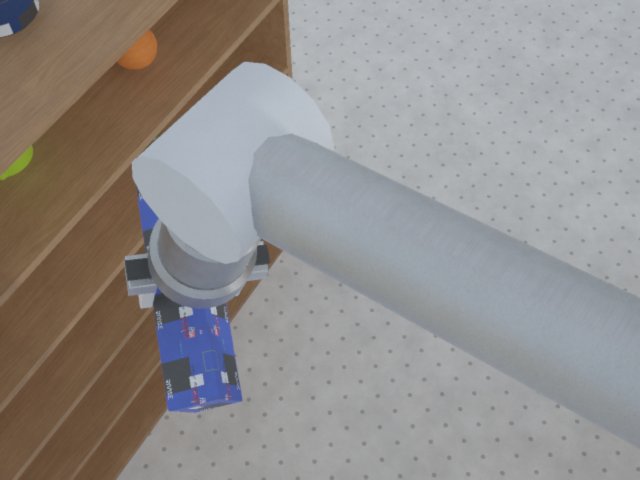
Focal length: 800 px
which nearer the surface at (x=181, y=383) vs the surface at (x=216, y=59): the surface at (x=181, y=383)
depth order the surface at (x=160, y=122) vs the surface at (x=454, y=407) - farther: the surface at (x=454, y=407)
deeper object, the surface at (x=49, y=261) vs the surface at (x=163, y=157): the surface at (x=49, y=261)
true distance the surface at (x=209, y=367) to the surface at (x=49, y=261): 573 mm
